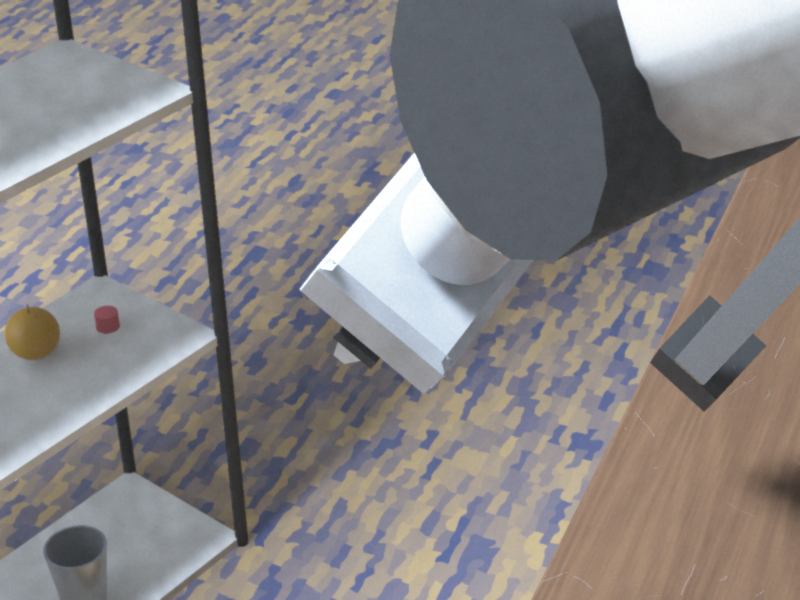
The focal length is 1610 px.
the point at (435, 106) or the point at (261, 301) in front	The point at (435, 106).
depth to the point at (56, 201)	2.7 m.
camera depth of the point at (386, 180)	2.7 m.
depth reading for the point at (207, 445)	2.1 m.
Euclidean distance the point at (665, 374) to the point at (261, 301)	1.7 m.
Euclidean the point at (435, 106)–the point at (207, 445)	1.7 m.
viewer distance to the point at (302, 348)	2.3 m.
